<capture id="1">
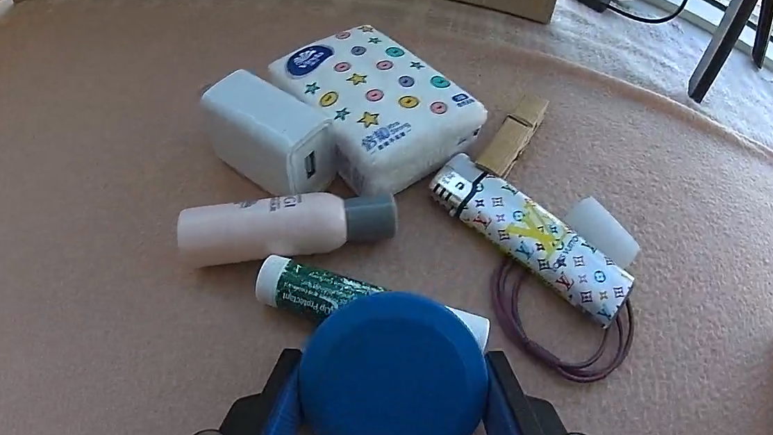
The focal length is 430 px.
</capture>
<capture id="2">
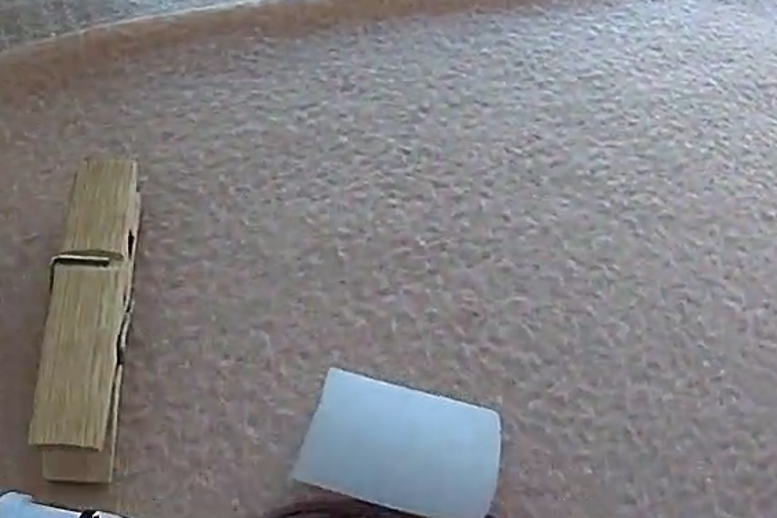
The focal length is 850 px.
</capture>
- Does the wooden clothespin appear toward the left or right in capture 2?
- left
